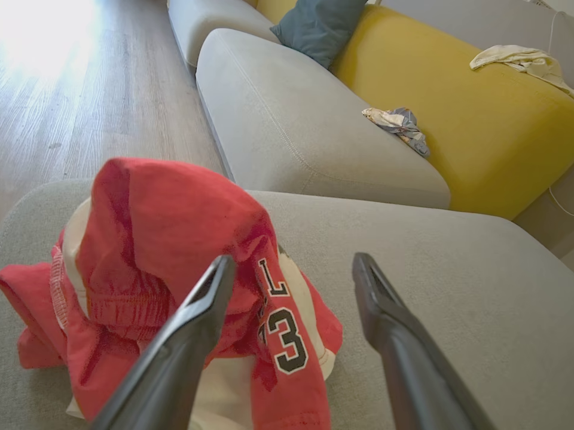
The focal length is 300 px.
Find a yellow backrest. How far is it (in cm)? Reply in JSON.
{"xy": [503, 124], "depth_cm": 77.3}
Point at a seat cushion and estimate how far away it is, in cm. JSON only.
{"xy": [304, 147], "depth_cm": 64.1}
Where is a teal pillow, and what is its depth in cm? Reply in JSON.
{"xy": [315, 27], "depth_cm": 128.1}
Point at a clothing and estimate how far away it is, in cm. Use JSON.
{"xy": [530, 60], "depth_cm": 81.0}
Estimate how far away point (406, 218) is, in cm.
52.8
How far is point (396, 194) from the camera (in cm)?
72.0
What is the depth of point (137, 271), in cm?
13.2
